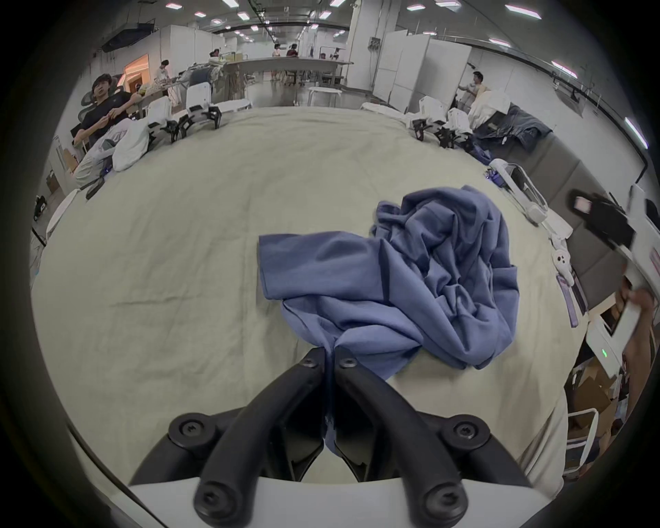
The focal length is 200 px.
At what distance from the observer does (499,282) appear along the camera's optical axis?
16.3 cm

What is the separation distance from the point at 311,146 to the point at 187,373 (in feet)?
1.549

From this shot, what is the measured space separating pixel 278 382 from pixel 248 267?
6.26 inches

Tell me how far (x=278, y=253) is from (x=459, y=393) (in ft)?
0.837

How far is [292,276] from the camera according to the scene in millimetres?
185

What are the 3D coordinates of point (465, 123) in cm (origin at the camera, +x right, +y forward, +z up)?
(58.5, 56.2, 61.0)

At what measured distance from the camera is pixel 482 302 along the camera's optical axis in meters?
0.154

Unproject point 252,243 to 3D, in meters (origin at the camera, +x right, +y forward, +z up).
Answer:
(-0.096, 0.226, 0.025)

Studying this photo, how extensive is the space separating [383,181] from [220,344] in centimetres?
36.5

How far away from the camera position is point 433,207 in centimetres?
19.9

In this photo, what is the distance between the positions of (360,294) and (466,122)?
0.957 meters

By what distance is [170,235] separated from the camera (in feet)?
0.713

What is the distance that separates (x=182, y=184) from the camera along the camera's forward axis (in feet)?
0.934

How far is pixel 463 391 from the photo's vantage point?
0.493ft

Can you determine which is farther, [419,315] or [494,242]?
[494,242]

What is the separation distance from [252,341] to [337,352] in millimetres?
102

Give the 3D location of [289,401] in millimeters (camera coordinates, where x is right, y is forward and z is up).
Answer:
(-16, 62, -53)

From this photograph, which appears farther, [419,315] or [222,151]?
[222,151]

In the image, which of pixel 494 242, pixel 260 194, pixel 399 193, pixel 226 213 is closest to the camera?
pixel 494 242

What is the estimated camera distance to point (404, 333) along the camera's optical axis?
14.2cm

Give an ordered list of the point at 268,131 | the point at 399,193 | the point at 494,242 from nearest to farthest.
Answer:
1. the point at 494,242
2. the point at 399,193
3. the point at 268,131

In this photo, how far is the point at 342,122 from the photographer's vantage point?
541 millimetres

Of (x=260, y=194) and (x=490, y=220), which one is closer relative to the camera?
(x=490, y=220)
